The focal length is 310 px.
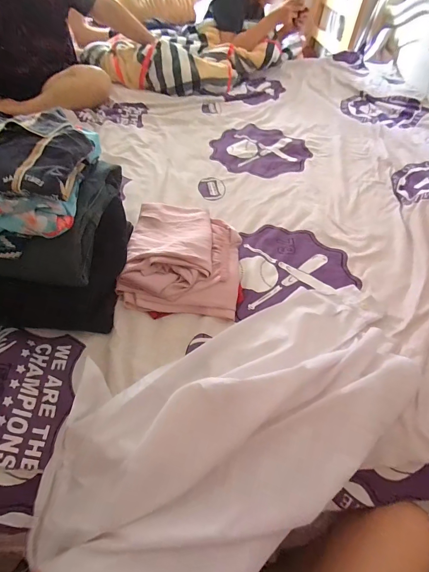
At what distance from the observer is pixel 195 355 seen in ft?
1.67

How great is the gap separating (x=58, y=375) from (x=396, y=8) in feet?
5.82

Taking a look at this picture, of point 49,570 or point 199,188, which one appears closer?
point 49,570

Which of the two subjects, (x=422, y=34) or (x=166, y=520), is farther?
(x=422, y=34)

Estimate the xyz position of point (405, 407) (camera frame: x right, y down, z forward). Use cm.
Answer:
(30.0, 19.4, 48.5)

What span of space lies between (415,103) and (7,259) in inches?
56.17

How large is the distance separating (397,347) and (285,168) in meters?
0.65

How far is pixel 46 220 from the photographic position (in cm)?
44.1

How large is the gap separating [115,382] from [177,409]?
0.13 metres

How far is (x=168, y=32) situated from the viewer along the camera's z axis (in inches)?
58.27

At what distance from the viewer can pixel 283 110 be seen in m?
1.24

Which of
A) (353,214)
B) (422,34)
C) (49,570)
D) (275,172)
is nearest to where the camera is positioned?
(49,570)

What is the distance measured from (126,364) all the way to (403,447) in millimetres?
454

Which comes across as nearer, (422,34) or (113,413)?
(113,413)

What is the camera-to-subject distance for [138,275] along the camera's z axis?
1.926 ft

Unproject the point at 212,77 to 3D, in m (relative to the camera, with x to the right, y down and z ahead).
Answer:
(-0.013, -0.813, 1.300)

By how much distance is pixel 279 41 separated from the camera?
1511 millimetres

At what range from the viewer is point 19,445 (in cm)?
42.9

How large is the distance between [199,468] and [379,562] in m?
0.30

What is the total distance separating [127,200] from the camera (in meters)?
0.85

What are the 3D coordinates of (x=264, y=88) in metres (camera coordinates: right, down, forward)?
(0.206, -0.825, 1.393)

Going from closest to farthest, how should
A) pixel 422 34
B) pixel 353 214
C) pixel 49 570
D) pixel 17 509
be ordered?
1. pixel 49 570
2. pixel 17 509
3. pixel 353 214
4. pixel 422 34

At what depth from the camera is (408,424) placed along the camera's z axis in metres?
0.47
